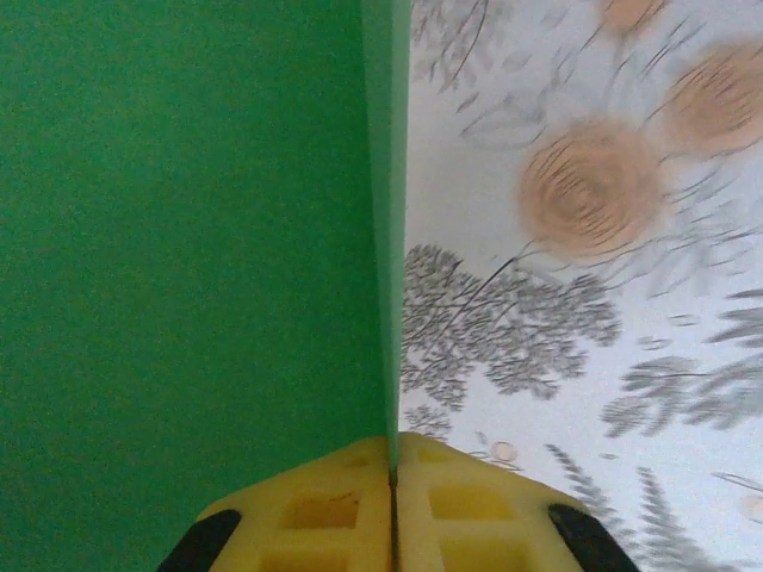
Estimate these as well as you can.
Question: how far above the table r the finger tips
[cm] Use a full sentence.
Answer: The fingertips are 7.7 centimeters off the table.

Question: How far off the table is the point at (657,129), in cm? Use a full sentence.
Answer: The point at (657,129) is 0.0 centimeters above the table.

